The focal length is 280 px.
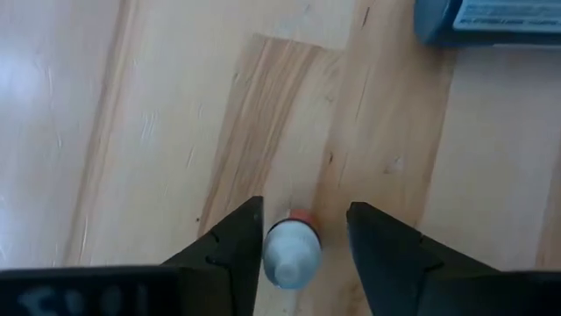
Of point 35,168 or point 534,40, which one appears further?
point 35,168

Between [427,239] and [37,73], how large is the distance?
0.166 meters

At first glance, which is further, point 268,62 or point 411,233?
point 268,62

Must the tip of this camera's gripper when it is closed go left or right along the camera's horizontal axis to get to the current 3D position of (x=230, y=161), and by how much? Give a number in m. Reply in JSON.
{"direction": "left", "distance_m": 0.032}

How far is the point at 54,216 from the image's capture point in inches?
4.72

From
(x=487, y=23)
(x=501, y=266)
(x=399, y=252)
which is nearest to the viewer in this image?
(x=399, y=252)

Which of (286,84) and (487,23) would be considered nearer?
(487,23)

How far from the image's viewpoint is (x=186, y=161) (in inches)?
4.71

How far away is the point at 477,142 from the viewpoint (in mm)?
117

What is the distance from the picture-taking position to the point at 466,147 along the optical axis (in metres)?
0.117

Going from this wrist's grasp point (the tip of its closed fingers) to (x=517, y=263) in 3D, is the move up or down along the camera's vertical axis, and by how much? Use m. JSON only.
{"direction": "down", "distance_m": 0.022}

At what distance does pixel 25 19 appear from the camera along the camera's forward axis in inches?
4.98

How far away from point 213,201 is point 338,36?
0.088m

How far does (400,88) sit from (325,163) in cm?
4.5

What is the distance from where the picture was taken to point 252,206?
9.3 centimetres

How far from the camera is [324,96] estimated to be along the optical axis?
12.0cm

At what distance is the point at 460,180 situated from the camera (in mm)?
116

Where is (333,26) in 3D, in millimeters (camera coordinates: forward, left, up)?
(122, -22, 58)

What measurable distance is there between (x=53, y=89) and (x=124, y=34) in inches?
1.54

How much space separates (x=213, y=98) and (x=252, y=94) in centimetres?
1.7

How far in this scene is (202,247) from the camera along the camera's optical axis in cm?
6.5

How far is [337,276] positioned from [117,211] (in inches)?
3.78

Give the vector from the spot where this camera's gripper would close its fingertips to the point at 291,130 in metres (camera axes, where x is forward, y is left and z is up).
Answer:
(0.010, 0.006, 0.032)

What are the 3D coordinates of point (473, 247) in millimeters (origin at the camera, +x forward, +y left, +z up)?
(114, -78, -35)

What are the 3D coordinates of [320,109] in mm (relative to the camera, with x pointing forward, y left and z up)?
(120, -16, 22)

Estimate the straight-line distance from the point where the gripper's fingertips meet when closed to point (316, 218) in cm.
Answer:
0.9

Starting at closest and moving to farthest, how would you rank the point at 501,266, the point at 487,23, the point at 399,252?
the point at 399,252 < the point at 487,23 < the point at 501,266
